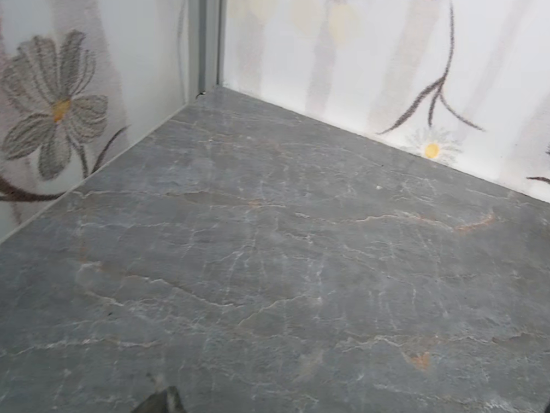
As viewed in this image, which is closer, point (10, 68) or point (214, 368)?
point (214, 368)

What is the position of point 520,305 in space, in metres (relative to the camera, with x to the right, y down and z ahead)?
(0.212, 0.081, 0.280)

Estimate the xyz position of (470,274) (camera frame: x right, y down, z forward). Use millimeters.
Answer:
(176, 58, 300)

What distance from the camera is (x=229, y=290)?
26.5cm

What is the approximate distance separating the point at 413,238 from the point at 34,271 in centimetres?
28.1

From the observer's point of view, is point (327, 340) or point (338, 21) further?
point (338, 21)

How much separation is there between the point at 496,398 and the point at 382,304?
0.096 meters

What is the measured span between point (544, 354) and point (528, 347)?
1.3cm

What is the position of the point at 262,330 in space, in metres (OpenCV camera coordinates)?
(-0.005, 0.075, 0.246)

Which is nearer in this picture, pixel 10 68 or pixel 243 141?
pixel 10 68

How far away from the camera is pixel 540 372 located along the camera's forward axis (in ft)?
0.771

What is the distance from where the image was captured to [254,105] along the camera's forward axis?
46.7cm

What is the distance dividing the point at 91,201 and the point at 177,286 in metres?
0.102

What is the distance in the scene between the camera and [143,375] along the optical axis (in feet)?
0.724

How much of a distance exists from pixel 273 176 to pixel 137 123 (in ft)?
0.562

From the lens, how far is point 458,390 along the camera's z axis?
0.223 m

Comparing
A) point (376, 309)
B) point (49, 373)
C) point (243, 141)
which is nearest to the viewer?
point (49, 373)

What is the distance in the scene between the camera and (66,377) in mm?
219

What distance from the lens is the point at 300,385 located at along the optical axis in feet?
0.724

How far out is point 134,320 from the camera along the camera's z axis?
0.801ft

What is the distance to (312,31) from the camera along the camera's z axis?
44.9 cm

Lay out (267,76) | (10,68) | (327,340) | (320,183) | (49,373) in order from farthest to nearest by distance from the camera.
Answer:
(267,76)
(320,183)
(10,68)
(327,340)
(49,373)

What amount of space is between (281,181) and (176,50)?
21.1 cm
